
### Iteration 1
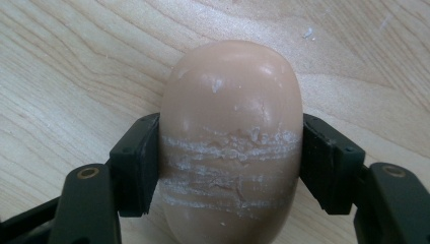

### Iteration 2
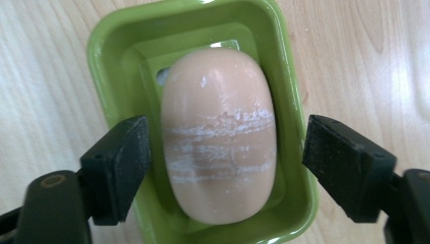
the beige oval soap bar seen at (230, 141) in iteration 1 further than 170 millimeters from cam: No.
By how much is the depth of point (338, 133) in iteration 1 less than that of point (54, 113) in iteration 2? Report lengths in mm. 45 millimeters.
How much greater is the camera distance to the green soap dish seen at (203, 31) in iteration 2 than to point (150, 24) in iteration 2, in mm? 22 millimeters.
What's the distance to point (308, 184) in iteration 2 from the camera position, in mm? 112 millimeters.
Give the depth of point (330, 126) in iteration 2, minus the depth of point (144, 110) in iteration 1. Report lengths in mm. -25 millimeters.
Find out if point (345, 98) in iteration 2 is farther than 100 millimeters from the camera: Yes.
